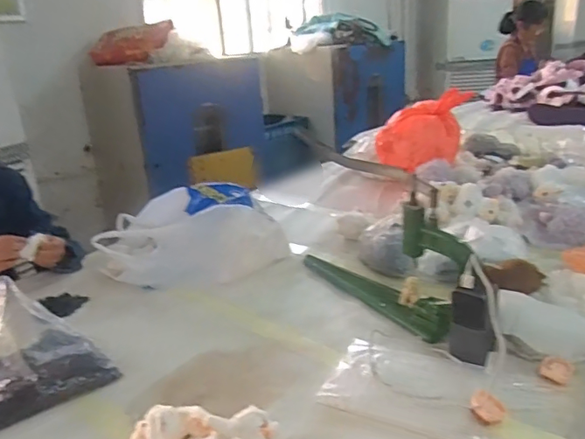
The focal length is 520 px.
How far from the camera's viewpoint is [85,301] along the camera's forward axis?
1035 millimetres

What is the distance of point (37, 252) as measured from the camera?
1008 mm

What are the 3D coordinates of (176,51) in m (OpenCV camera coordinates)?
(-0.548, -0.793, 2.454)

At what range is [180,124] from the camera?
8.227ft

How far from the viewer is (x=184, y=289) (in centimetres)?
105.3

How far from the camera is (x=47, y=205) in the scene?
8.751ft

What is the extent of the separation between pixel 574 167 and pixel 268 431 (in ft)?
3.40

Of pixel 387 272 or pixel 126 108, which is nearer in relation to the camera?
pixel 387 272

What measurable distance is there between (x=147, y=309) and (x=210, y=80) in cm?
173.5

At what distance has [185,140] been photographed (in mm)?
2534

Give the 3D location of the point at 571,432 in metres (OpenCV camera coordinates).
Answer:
(0.346, 0.264, 0.647)

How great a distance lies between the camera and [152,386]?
781 millimetres

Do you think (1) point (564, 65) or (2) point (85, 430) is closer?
(2) point (85, 430)

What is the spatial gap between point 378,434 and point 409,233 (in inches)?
13.20

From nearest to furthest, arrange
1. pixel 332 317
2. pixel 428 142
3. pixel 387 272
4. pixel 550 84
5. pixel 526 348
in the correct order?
pixel 526 348 < pixel 332 317 < pixel 387 272 < pixel 428 142 < pixel 550 84

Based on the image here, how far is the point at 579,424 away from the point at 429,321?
26.0 cm

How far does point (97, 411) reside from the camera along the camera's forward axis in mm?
742

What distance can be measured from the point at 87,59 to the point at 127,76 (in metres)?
0.44

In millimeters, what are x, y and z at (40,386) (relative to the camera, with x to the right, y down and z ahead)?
(-359, 238, 742)

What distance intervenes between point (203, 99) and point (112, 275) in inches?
62.73

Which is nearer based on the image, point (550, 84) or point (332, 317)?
point (332, 317)

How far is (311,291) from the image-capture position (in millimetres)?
1021

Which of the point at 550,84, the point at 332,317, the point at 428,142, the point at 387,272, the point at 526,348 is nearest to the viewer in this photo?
the point at 526,348
